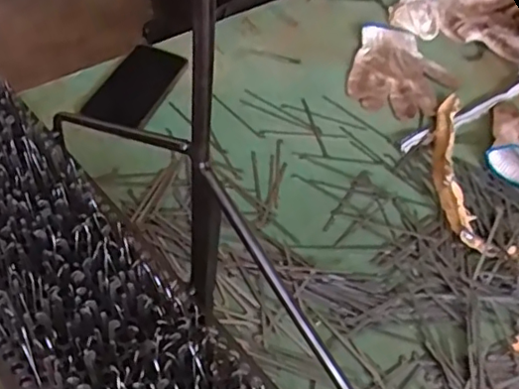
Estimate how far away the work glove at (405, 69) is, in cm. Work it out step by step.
Endpoints: (354, 56), (455, 89)
Actual size ≈ 14.3 cm
Size in the image = √((455 - 354)² + (89 - 56)²) = 106 px
Focal length ≈ 590 px
Depth = focal length · actual size / size in the image = 590 · 14.3 / 106 = 79.6 cm
